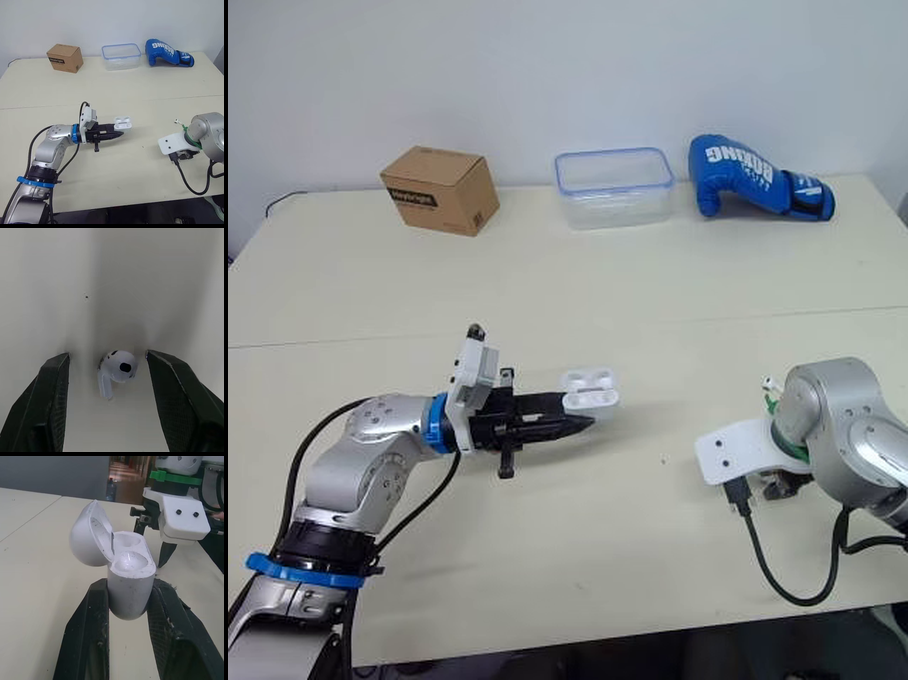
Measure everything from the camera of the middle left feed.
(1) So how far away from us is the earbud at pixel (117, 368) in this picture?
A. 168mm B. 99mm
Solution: B
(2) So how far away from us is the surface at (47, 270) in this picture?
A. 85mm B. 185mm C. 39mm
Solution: A
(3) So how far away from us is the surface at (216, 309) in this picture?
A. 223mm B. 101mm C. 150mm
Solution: B
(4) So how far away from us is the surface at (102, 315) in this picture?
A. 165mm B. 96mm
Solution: B
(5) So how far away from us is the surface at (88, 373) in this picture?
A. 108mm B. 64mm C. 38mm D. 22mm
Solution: A
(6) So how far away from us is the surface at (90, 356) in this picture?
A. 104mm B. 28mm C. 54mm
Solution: A
